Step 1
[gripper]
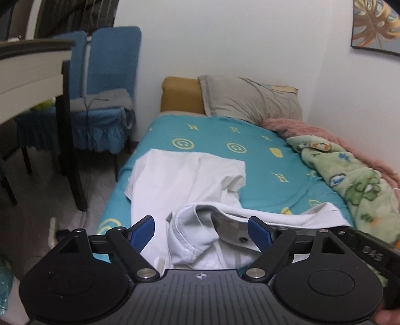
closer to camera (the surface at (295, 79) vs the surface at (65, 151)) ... surface at (65, 151)
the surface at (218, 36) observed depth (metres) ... 0.93
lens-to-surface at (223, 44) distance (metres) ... 0.97
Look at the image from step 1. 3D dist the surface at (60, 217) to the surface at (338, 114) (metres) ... 1.70
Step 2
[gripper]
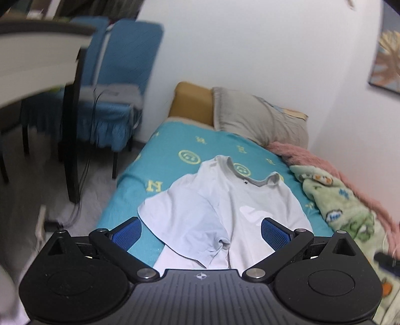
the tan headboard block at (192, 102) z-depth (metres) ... 0.99
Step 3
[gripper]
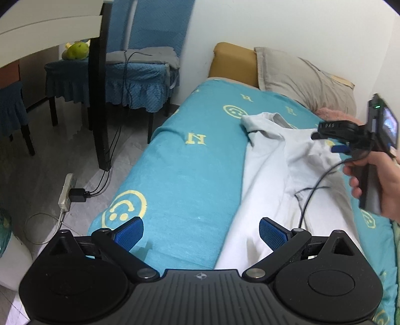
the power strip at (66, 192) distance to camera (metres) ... 0.57
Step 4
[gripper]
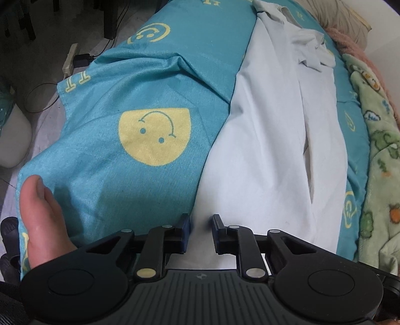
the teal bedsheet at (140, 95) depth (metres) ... 0.18
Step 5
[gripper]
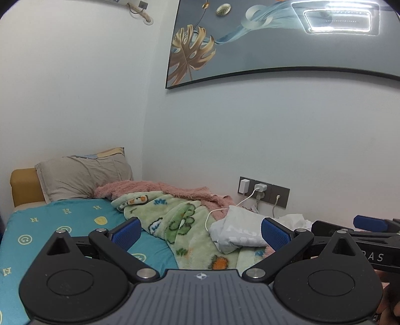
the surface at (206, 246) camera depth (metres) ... 0.56
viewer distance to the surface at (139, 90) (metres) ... 1.39
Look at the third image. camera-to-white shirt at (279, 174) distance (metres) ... 0.29
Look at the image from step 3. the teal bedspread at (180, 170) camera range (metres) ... 0.29
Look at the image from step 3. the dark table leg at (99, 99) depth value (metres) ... 0.54
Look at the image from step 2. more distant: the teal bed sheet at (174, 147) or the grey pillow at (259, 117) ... grey pillow
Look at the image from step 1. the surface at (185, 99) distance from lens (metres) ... 1.00
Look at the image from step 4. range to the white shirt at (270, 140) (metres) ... 0.20
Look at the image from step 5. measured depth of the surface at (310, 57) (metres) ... 0.57
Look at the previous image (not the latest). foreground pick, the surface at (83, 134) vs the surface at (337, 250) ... surface at (83, 134)
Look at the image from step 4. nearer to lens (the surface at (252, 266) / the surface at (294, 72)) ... surface at (252, 266)
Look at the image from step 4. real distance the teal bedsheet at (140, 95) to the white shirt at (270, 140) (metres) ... 0.15
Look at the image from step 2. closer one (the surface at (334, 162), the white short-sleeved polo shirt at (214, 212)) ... white short-sleeved polo shirt at (214, 212)
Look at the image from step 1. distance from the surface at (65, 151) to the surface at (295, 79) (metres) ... 1.44
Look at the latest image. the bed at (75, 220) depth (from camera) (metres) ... 0.72
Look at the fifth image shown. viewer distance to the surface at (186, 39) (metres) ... 1.05
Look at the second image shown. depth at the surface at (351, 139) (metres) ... 0.90
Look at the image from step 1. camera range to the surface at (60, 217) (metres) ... 0.70
